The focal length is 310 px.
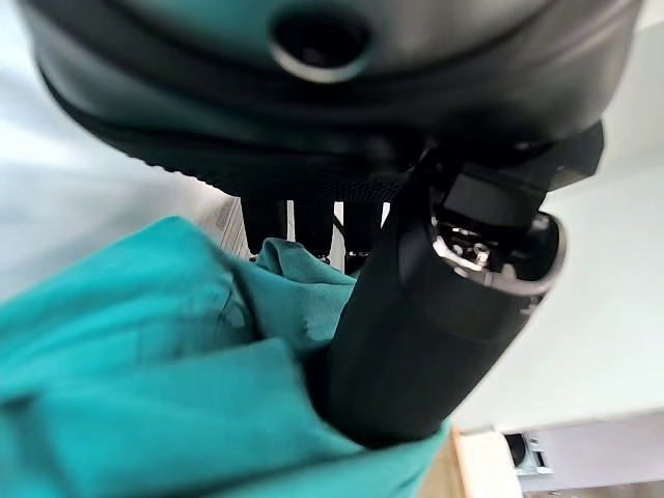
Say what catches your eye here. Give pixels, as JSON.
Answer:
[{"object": "teal cloth", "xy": [157, 363]}]

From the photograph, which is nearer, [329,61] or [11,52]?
[329,61]

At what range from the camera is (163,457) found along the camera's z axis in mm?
96

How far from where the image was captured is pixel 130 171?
0.193 metres

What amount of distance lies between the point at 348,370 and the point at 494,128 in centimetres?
7.4

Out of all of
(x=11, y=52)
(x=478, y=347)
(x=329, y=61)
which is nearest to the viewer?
(x=329, y=61)

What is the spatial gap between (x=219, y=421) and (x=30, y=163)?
16.2 centimetres

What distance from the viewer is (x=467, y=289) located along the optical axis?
6.8 centimetres

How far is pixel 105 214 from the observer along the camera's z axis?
0.598 feet

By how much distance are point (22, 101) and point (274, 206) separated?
0.432 feet

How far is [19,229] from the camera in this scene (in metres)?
0.151

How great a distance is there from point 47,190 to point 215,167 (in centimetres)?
14.3

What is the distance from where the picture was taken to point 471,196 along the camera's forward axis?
0.070m

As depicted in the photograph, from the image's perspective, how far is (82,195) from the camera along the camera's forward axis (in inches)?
6.81

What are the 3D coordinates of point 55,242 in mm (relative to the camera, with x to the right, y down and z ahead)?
(-153, -10, 164)

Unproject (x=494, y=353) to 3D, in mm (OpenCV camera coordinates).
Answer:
(37, 23, 78)

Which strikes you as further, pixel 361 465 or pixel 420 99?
pixel 361 465

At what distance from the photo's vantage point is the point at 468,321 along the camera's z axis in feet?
0.233
